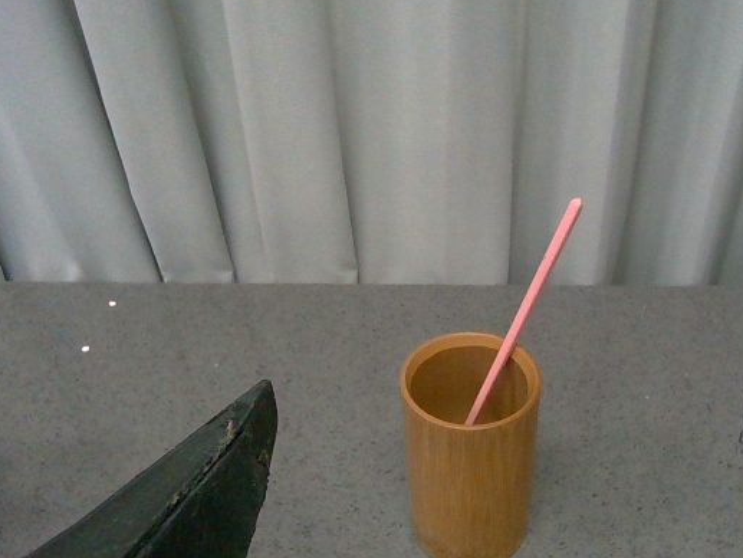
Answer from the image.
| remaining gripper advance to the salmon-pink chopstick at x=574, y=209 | 222 mm |
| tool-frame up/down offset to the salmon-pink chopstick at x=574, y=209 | 65 mm down |
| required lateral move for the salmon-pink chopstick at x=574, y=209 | Right |
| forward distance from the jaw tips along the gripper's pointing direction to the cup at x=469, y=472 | 136 mm |
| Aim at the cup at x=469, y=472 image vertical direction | Down |
